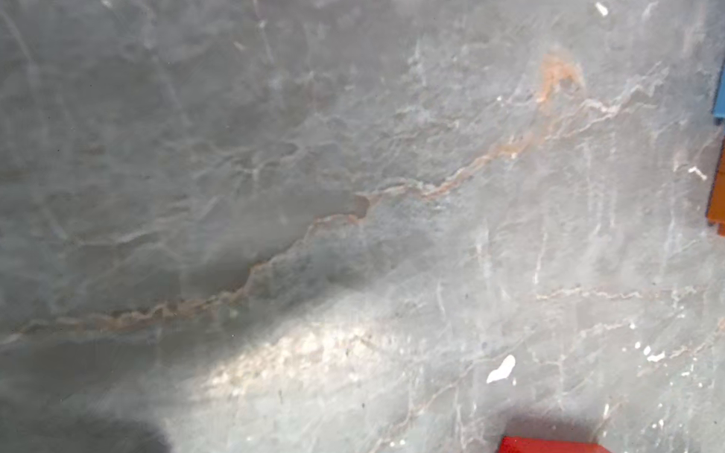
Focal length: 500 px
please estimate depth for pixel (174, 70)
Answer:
Roughly 8.6 cm
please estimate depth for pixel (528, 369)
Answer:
Roughly 16.0 cm
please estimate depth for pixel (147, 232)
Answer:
Roughly 9.1 cm
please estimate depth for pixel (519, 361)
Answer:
Roughly 15.7 cm
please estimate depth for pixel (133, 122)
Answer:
Roughly 8.5 cm
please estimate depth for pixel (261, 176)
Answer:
Roughly 9.9 cm
